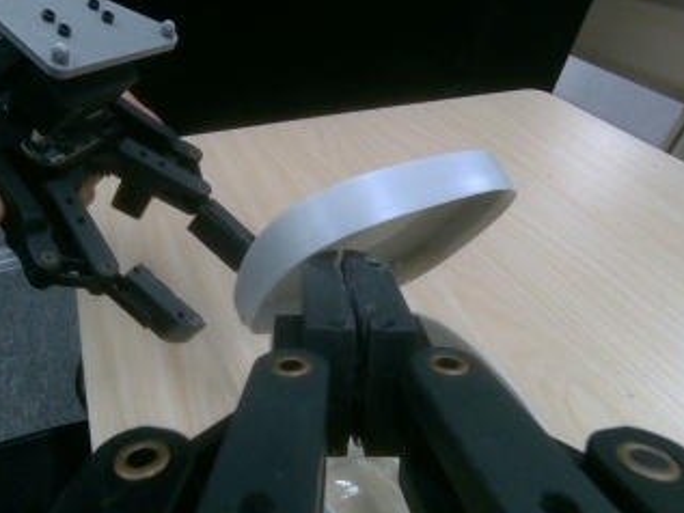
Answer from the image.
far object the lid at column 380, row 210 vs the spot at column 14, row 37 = The spot at column 14, row 37.
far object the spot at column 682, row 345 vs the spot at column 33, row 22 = The spot at column 682, row 345.
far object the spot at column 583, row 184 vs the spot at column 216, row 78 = The spot at column 216, row 78.
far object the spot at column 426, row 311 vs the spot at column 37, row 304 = The spot at column 37, row 304.
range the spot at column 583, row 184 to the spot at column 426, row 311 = 9.9 inches.
